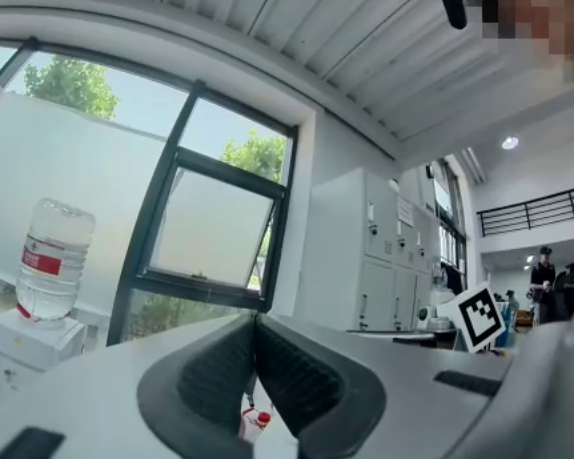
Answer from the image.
### does pixel (249, 168) exceed 300 centimetres in distance from the camera
No

### What distance separates pixel (249, 168) from pixel (133, 330)? Roughly is fine. Say it as you would aloud.
One hundred fifty-five centimetres

### How far does the camera sit from pixel (91, 103)? Roughly is fine. Say it as you would aloud.
Ninety-five centimetres

### Can you see whether pixel (109, 326) or pixel (289, 64) is farther from the camera?
Pixel (289, 64)

### Estimate how far from the lens pixel (133, 330) is. Roughly is fine. Say it as you would aloud.
One hundred five centimetres

### What's the z-distance of pixel (269, 91) from the camera? Roughly is fine. Say it as you would aloud.
One hundred forty-nine centimetres

### For this image, determine the depth of pixel (225, 209). Roughly is fine. Say it as you would aloud.
One hundred fifty-four centimetres

